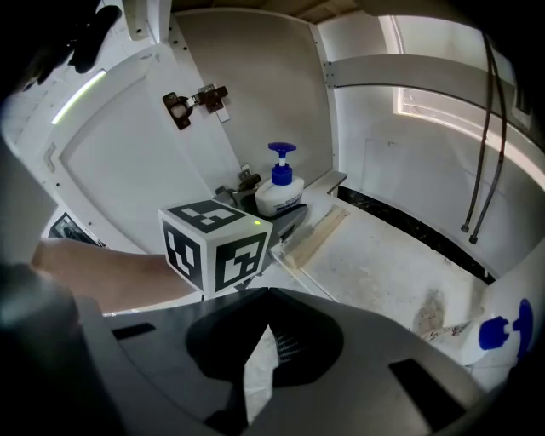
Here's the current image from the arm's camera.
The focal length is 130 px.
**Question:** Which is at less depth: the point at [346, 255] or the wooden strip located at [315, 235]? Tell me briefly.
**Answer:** The closer one is the point at [346, 255].

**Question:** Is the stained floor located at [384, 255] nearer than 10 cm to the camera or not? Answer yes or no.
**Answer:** no

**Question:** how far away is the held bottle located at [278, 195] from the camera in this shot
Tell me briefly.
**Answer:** 17.5 cm.

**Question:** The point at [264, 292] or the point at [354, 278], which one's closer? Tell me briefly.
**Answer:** The nearer one is the point at [264, 292].

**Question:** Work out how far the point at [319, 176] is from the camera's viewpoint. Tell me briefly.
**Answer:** It's 43.3 cm away.

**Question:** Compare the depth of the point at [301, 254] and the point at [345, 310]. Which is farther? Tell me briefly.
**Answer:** Looks like the point at [301, 254].

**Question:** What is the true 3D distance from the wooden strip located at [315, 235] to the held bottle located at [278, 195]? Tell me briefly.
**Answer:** Looks like 13.7 cm.

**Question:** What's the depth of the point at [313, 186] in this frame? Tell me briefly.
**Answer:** The point at [313, 186] sits about 40.7 cm away.

